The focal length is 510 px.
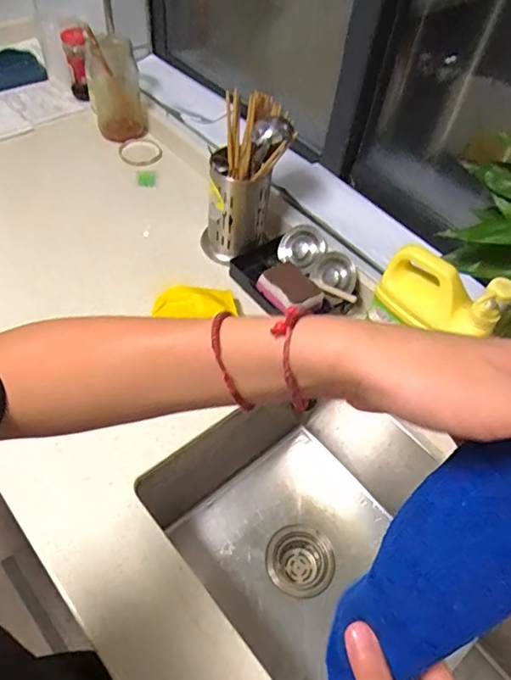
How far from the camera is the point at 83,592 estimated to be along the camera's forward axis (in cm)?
56.3

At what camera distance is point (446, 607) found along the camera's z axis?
0.27 metres

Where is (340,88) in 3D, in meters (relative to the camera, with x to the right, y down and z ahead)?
(0.143, -0.423, 0.855)

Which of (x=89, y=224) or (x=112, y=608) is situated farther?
(x=89, y=224)

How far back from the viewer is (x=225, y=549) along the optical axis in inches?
31.72

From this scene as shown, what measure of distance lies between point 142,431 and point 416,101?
0.81m

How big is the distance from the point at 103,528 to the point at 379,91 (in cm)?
78.2

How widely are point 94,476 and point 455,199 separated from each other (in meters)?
0.97

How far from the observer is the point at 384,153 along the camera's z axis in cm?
104.8

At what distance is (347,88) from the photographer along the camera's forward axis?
84.1 cm

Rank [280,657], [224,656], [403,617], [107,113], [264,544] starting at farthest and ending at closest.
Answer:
[107,113] → [264,544] → [280,657] → [224,656] → [403,617]

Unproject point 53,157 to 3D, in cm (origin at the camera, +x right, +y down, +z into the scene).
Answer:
(-45.2, -41.0, 113.9)

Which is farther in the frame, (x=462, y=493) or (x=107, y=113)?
(x=107, y=113)

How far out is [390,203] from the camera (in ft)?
3.75

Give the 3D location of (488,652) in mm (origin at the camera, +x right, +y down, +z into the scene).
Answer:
(469, 630, 1024)

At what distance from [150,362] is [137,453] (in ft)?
1.44

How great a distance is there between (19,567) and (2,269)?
762 millimetres

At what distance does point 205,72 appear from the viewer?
1347 millimetres

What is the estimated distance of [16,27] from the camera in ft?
4.40

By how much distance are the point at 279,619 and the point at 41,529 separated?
38.4 cm

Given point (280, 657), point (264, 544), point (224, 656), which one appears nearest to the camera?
point (224, 656)

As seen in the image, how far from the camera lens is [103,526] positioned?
60.4 centimetres
